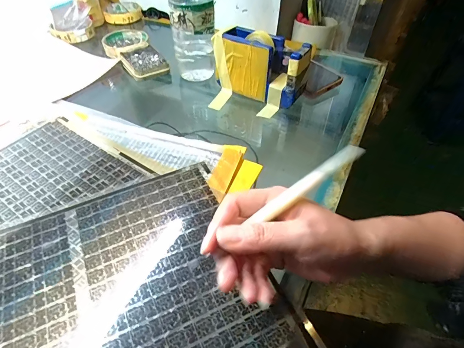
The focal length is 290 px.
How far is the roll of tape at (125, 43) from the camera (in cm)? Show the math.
Endpoints: (104, 50), (146, 33)
Physical size ≈ 8.7 cm
Size in pixels = √((146 - 104)² + (50 - 33)²) = 45 px
Depth = focal length × physical size / size in pixels = 290 × 8.7 / 45 = 56.1 cm
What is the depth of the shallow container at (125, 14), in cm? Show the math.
Endpoints: (103, 13), (142, 13)
Physical size ≈ 9.1 cm
Size in pixels = 142 - 103 = 39 px
Depth = focal length × physical size / size in pixels = 290 × 9.1 / 39 = 67.7 cm
